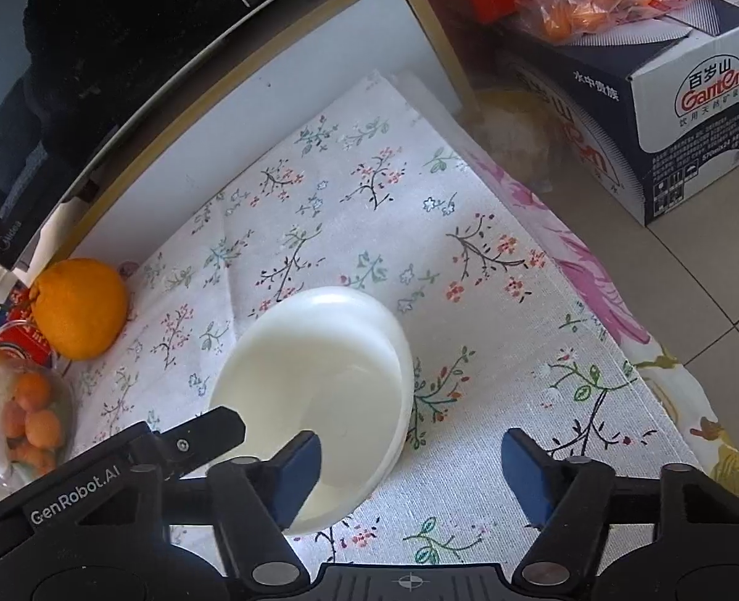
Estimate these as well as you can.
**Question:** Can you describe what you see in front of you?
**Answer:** A white bowl sits on a floral tablecloth, with orange fruit off to the left, a dark screen-like panel at the upper left, and a printed cardboard box on the tiled floor at the upper right.

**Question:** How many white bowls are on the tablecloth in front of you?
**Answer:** There is one white bowl on the tablecloth.

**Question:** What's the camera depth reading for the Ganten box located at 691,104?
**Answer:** Approximately 14.3 inches

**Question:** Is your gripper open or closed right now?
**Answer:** My gripper is open.

